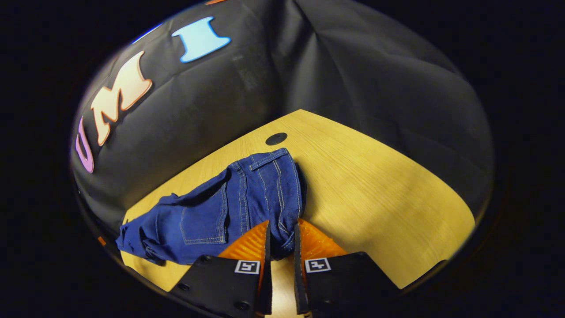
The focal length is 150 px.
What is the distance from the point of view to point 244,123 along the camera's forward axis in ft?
1.579

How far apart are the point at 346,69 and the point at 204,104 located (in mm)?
598

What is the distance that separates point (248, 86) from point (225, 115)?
13.5 centimetres

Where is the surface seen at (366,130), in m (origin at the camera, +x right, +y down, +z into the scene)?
(0.410, -0.175, 0.588)

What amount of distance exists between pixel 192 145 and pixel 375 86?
0.749m

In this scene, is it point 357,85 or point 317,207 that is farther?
point 357,85

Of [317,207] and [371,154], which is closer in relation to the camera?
[317,207]

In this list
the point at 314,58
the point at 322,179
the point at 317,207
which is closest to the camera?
the point at 317,207

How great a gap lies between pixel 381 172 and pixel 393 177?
0.070ft

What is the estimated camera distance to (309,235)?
4.10 inches

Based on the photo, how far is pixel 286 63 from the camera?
1.370 ft

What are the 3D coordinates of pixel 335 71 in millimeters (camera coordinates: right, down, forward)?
(239, -463, 482)

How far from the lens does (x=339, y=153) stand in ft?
0.807

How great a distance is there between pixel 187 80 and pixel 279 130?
37.1cm

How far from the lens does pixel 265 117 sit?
504mm

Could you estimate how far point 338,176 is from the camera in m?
0.205

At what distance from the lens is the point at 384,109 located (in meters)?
0.436

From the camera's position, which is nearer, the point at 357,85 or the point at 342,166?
the point at 342,166

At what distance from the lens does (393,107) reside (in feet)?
1.266

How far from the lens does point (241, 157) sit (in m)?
0.360

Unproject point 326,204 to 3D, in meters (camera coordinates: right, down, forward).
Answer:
(0.058, 0.061, 0.173)

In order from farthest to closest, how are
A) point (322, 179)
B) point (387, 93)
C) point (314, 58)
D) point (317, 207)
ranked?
point (314, 58) → point (387, 93) → point (322, 179) → point (317, 207)

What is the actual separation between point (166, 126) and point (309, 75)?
58.8cm
